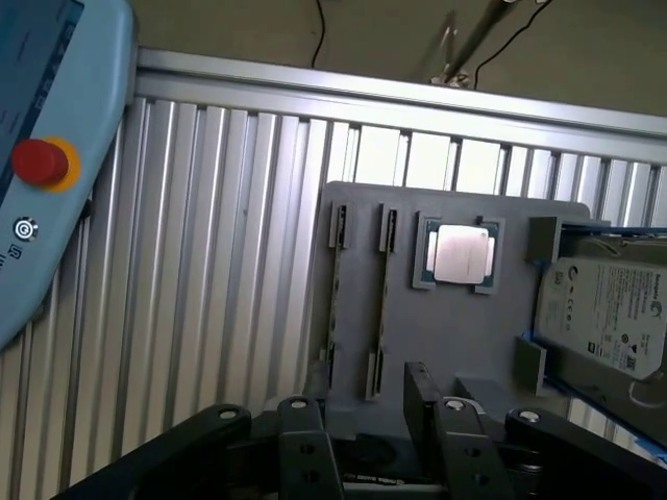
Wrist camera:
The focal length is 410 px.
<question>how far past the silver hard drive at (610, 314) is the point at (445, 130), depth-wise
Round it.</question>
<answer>8 centimetres.</answer>
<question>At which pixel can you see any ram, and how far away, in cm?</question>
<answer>(383, 302), 31 centimetres</answer>
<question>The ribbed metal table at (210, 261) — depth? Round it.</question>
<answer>33 centimetres.</answer>
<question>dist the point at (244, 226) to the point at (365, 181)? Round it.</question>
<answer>10 centimetres.</answer>
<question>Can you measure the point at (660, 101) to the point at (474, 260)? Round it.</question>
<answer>122 centimetres.</answer>
